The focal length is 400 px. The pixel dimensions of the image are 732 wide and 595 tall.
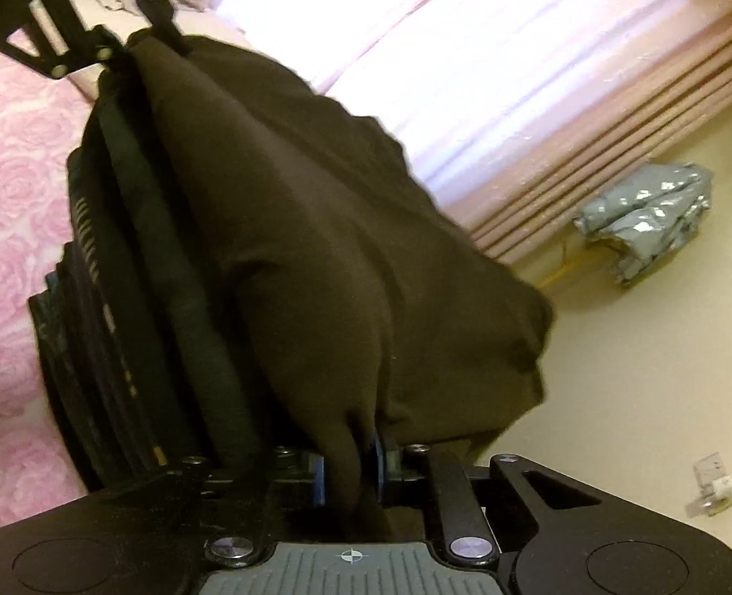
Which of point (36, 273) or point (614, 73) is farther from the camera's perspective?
point (614, 73)

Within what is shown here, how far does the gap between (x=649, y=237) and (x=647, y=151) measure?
1.369 ft

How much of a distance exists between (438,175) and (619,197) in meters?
0.819

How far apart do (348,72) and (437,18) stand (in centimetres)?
45.4

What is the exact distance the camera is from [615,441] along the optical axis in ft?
3.838

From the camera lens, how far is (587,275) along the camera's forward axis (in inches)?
70.56

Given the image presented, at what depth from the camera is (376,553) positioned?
54 mm

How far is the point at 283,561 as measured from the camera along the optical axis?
5.1cm

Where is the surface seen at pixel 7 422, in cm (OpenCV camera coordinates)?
(-38.4, 12.4, 28.9)

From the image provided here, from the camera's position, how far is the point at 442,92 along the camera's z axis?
155.0cm

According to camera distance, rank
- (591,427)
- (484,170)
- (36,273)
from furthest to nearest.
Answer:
(484,170) > (591,427) > (36,273)

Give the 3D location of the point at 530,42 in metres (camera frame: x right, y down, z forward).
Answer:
(0.699, -1.081, 1.352)

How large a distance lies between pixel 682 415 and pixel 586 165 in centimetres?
110.0

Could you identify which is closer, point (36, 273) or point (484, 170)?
point (36, 273)

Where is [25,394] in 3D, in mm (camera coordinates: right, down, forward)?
(-379, 99, 322)

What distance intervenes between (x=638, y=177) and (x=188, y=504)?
1.936 m

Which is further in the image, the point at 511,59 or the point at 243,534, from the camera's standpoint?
the point at 511,59

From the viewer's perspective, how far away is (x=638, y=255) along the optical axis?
4.717ft

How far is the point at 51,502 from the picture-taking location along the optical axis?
28.3 centimetres

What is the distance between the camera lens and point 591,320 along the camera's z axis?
1680 millimetres

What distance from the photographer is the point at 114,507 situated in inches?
2.25

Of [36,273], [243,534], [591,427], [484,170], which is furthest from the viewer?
[484,170]

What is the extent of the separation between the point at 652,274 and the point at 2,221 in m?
2.189
